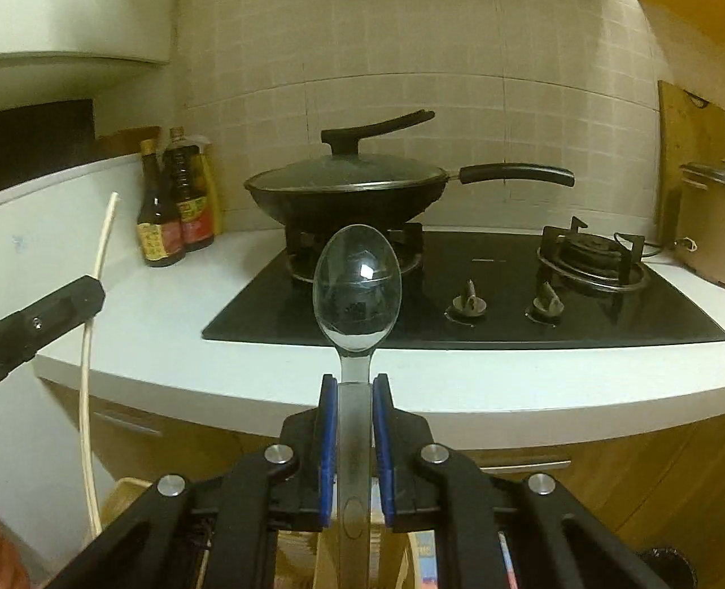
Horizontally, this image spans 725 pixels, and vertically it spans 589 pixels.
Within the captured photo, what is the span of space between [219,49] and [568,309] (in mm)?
936

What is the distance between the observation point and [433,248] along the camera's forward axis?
629 mm

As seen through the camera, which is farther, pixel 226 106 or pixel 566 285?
pixel 226 106

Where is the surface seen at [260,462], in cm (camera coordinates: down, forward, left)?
(3.9, 7.1, 2.4)

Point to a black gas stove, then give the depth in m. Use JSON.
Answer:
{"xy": [471, 308], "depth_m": 0.377}

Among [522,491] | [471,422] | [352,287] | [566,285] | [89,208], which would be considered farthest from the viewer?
[89,208]

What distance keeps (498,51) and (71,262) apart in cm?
98.7

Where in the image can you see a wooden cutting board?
[692,128]

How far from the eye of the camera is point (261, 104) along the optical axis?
2.379ft

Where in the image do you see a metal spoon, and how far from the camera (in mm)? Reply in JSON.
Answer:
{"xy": [358, 288], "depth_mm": 124}

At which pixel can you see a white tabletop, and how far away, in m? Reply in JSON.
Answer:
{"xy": [177, 298], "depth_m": 0.502}

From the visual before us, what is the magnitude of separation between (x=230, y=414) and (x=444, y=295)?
0.298 metres

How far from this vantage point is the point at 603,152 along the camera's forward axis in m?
0.654

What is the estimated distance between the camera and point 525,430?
268mm

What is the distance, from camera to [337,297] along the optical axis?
12.5 centimetres

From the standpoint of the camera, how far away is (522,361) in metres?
0.317

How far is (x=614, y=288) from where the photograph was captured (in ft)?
1.400

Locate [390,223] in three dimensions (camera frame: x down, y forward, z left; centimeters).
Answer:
(-10.0, 48.0, -3.9)

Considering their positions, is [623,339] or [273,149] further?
[273,149]

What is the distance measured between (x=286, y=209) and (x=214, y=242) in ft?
1.413

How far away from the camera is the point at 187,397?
1.012 ft
